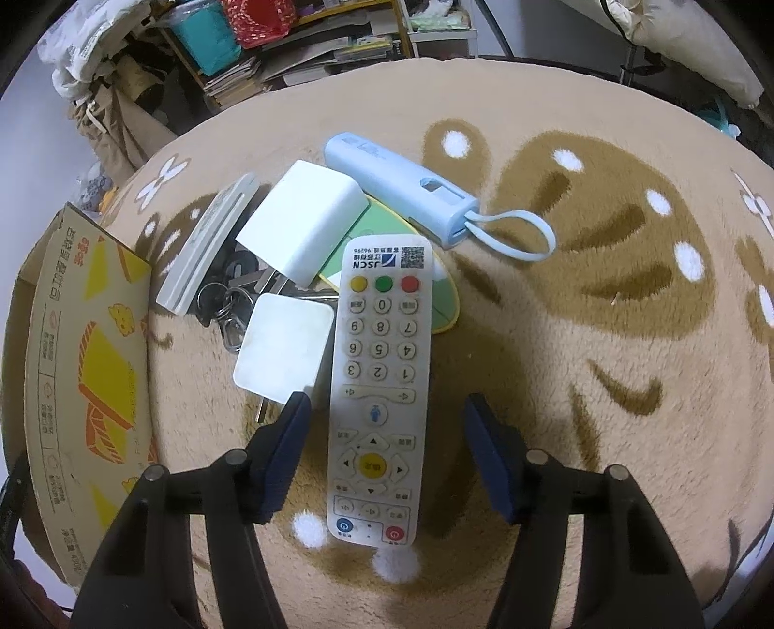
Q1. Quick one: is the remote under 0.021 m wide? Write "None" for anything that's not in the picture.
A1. no

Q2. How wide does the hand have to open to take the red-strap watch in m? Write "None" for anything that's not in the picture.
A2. None

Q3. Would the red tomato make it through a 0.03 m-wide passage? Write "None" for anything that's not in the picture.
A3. None

